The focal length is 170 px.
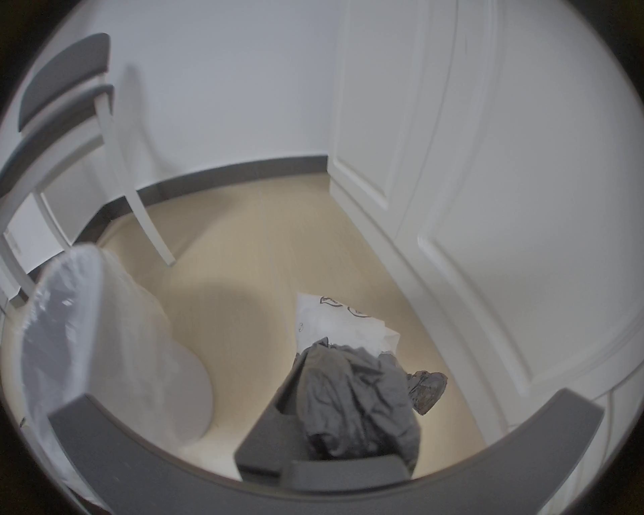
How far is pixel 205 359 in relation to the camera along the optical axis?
9.72 inches

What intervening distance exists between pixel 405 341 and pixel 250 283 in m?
0.34

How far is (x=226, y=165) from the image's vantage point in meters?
0.62

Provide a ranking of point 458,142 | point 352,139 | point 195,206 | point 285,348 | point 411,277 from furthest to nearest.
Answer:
point 195,206 > point 352,139 > point 411,277 > point 285,348 > point 458,142

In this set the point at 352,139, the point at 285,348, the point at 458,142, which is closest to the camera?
the point at 458,142

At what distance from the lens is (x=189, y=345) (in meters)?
0.26

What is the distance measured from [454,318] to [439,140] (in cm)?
26.5

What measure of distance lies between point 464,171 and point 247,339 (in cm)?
42.5

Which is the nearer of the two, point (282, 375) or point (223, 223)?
point (282, 375)

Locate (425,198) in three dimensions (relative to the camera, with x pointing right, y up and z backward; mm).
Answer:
(165, 96, -245)

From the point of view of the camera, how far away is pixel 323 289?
0.37 m

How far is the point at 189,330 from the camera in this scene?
276 millimetres

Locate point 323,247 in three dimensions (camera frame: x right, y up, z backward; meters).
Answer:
(0.003, 0.028, -0.455)

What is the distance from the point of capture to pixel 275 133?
59.9cm

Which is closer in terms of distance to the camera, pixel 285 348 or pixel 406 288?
pixel 285 348

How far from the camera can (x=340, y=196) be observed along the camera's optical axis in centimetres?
57.8

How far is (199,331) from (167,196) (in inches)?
26.78

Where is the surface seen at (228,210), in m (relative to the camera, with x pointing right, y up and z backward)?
(-0.326, 0.167, -0.549)

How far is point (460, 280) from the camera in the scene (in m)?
0.21

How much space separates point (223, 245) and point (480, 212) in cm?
53.6

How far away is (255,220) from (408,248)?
438 millimetres

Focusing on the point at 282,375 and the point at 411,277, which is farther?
the point at 411,277

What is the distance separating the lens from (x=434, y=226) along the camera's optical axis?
241 mm
